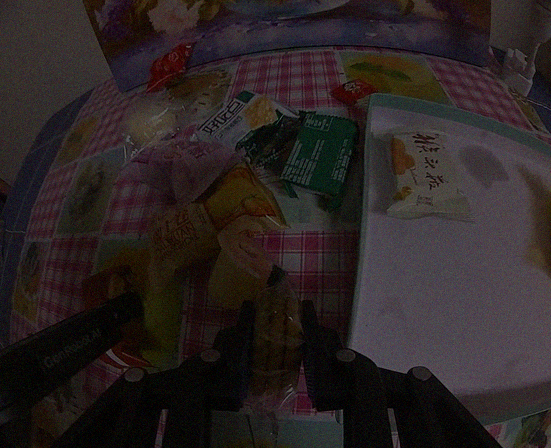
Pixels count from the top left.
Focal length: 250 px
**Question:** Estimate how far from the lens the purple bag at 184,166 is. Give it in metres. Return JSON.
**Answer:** {"result_m": 0.158}

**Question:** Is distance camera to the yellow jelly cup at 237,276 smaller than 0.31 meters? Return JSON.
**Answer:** {"result": true}

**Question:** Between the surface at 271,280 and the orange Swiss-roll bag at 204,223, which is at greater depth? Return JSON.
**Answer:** {"result": "orange Swiss-roll bag at 204,223"}

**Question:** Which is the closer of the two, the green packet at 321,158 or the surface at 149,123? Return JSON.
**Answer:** {"result": "green packet at 321,158"}

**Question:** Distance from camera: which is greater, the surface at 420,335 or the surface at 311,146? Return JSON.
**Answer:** {"result": "surface at 311,146"}

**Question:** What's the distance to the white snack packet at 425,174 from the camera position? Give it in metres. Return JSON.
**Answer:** {"result_m": 0.149}

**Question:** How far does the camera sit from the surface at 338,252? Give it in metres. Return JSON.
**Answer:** {"result_m": 0.163}

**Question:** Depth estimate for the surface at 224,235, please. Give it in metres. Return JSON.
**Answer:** {"result_m": 0.144}

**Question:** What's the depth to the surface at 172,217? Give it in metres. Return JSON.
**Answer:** {"result_m": 0.152}

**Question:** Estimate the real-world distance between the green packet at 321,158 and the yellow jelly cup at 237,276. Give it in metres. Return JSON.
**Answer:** {"result_m": 0.096}

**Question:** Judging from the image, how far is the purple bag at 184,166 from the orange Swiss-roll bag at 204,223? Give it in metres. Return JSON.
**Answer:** {"result_m": 0.044}

